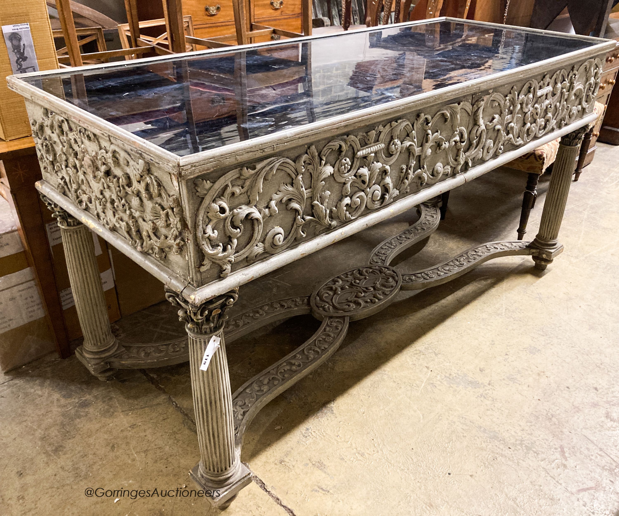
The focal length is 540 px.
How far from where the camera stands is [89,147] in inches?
54.4

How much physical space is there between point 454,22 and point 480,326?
171cm

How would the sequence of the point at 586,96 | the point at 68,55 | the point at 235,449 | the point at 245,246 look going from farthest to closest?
the point at 68,55, the point at 586,96, the point at 235,449, the point at 245,246

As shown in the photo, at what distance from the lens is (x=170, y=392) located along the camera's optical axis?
2.04 meters

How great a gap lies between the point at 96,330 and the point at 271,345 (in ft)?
2.35

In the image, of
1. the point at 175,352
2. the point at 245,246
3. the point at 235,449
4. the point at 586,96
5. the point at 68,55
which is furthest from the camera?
the point at 68,55

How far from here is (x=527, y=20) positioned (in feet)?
13.9

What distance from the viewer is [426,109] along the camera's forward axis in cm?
164

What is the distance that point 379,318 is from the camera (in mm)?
2508

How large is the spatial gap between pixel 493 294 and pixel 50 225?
2035 mm

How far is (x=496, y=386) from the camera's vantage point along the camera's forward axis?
2109mm

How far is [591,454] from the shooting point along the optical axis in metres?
1.83

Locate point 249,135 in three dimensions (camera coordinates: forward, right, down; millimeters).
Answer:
(1255, -140, -287)

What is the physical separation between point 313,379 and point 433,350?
0.55m

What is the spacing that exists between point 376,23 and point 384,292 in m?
2.73

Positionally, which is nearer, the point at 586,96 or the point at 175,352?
the point at 175,352

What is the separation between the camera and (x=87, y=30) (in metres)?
3.48

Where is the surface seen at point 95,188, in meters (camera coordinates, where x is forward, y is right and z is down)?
(1.45, -0.58, -0.19)

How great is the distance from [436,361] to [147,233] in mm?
1397

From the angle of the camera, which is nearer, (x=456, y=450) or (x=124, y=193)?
(x=124, y=193)

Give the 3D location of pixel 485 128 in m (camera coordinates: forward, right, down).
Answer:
(1.92, 0.63, -0.46)

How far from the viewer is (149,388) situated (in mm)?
2062
